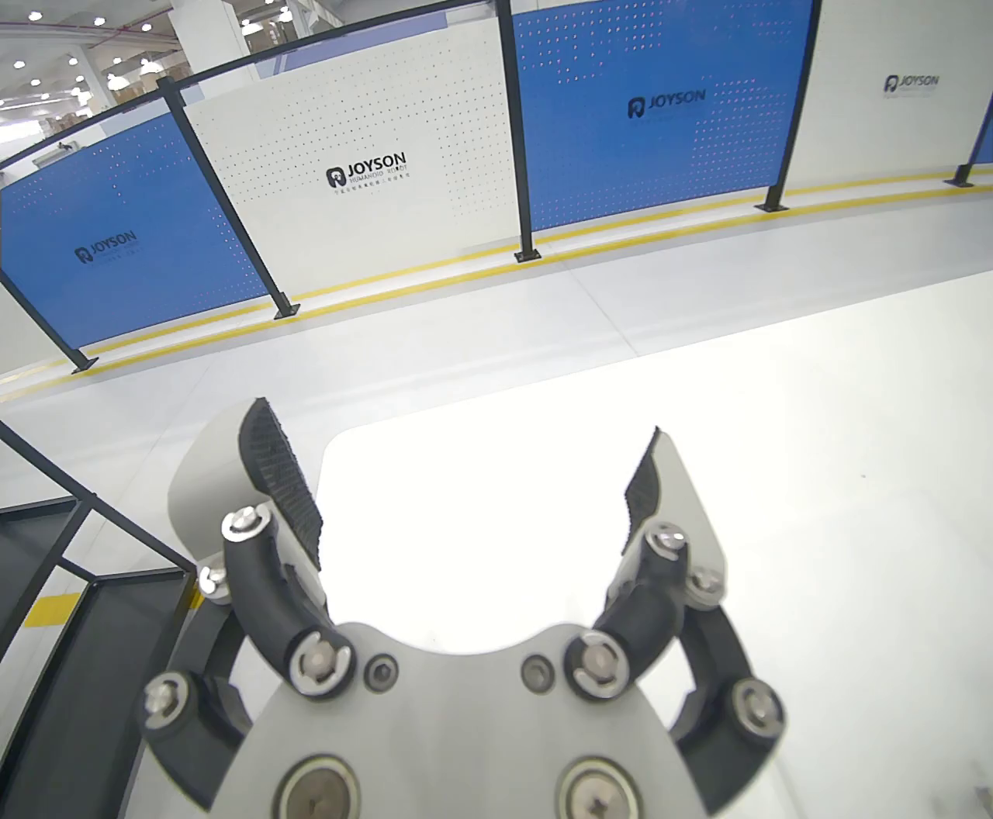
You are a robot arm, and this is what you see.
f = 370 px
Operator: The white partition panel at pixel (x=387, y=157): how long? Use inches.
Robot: Around 52.1 in long.
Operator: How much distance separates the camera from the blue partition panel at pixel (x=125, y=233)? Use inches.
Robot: Close to 66.3 in.
